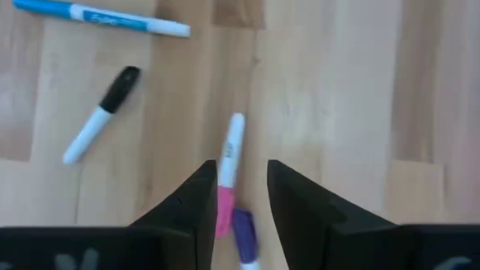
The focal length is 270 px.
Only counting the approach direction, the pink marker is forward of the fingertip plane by 6.6 cm.
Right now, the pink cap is 7.8 cm from the gripper tips.
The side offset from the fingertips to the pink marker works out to 0.2 cm left.
